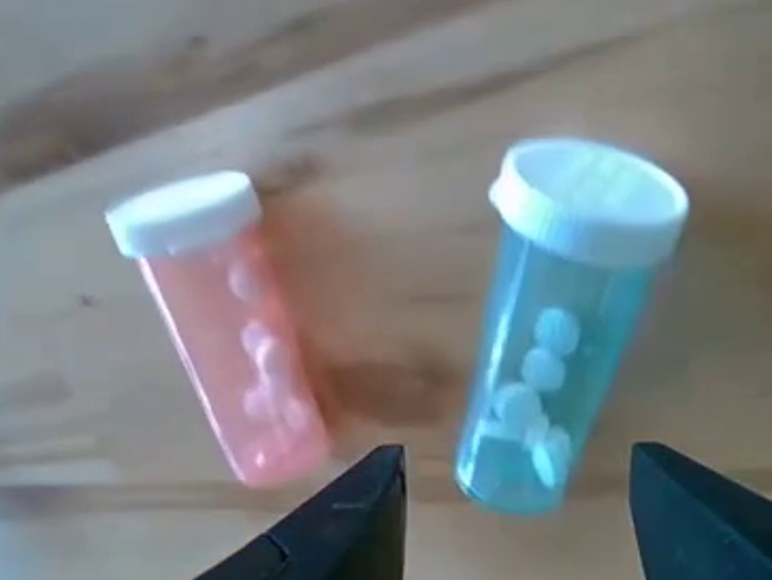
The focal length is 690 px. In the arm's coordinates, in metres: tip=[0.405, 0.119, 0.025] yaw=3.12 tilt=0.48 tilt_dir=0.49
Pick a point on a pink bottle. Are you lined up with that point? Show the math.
Pink bottle: pixel (222, 325)
Where the gripper would land: (553, 429)
Gap right in the image ~ -0.071 m
Gap up in the image ~ 0.001 m
Image right, in the arm's axes = (cos(yaw), sin(yaw)) = (cos(3.12), sin(3.12)) = (-1.000, 0.022)
Image up, in the arm's axes = (-sin(yaw), cos(yaw)) = (-0.022, -1.000)
Move = gap right * image right + gap up * image up = -0.071 * (-1.000, 0.022) + 0.001 * (-0.022, -1.000) = (0.071, -0.003) m
Target = tip + move = (0.405, 0.119) + (0.071, -0.003) = (0.476, 0.116) m
Distance to move = sqrt(0.071**2 + (-0.003)**2) = 0.071 m
Lined up (within 0.02 m)? 0.071 >= 0.02, so no
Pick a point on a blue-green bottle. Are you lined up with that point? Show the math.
Blue-green bottle: pixel (555, 333)
Where the gripper would land: (553, 429)
Gap right in the image ~ 0.000 m
Gap up in the image ~ 0.018 m
Image right, in the arm's axes = (cos(yaw), sin(yaw)) = (cos(3.12), sin(3.12)) = (-1.000, 0.022)
Image up, in the arm's axes = (-sin(yaw), cos(yaw)) = (-0.022, -1.000)
Move = gap right * image right + gap up * image up = 0.000 * (-1.000, 0.022) + 0.018 * (-0.022, -1.000) = (0.000, -0.018) m
Target = tip + move = (0.405, 0.119) + (0.000, -0.018) = (0.405, 0.101) m
Distance to move = sqrt(0.000**2 + (-0.018)**2) = 0.018 m
Lined up (within 0.02 m)? 0.018 < 0.02, so yes
